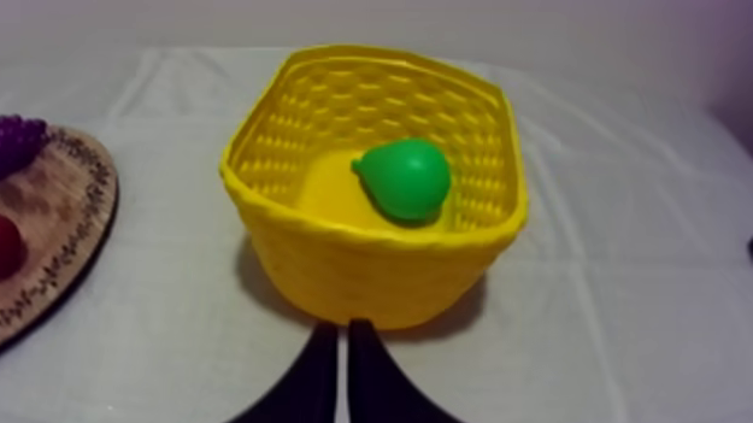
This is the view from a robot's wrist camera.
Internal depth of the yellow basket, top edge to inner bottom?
0.099m.
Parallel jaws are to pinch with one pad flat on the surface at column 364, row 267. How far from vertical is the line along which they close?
85°.
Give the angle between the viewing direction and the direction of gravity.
47°.
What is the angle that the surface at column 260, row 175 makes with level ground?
77°.
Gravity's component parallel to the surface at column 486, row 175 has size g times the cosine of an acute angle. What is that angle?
12°.
